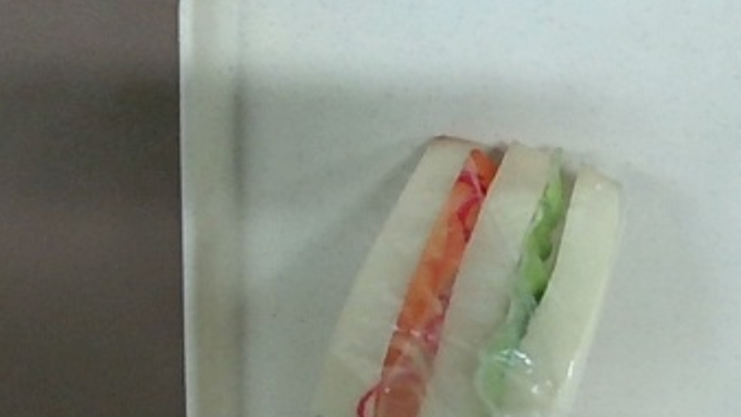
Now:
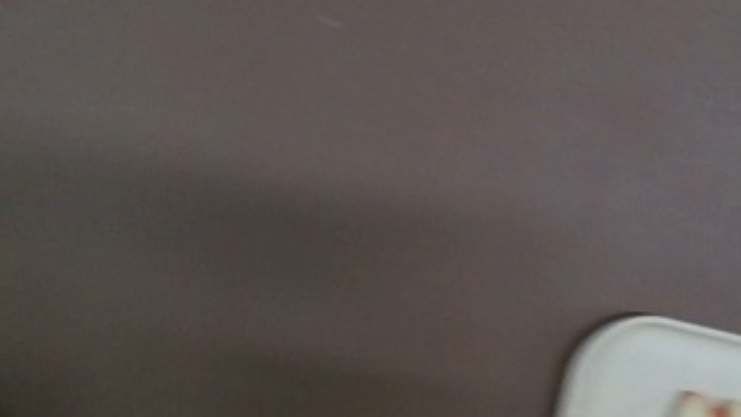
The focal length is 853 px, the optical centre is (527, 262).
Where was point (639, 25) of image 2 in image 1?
out of view
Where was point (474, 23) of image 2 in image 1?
out of view
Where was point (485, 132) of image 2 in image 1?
out of view
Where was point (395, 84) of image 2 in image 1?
out of view
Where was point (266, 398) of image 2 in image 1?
out of view
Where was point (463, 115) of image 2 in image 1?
out of view
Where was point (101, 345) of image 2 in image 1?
out of view
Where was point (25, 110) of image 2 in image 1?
out of view
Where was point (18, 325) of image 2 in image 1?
out of view
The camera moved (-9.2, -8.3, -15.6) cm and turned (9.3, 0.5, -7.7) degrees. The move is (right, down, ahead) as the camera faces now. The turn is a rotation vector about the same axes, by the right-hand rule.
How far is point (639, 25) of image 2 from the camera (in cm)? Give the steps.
Same point in image 1: out of view, so can't triangulate
Estimated depth ~ 35.2 cm
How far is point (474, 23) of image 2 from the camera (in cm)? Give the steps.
Same point in image 1: out of view, so can't triangulate
Estimated depth ~ 35.3 cm
